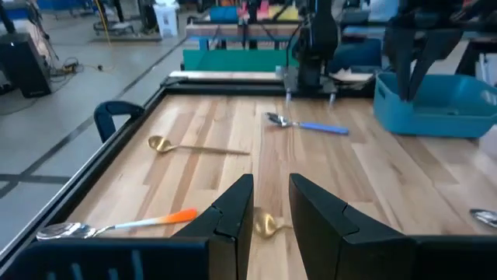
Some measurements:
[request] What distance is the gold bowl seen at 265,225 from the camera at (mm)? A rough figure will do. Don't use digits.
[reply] Three hundred seven millimetres.
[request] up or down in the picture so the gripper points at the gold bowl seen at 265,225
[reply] Down.
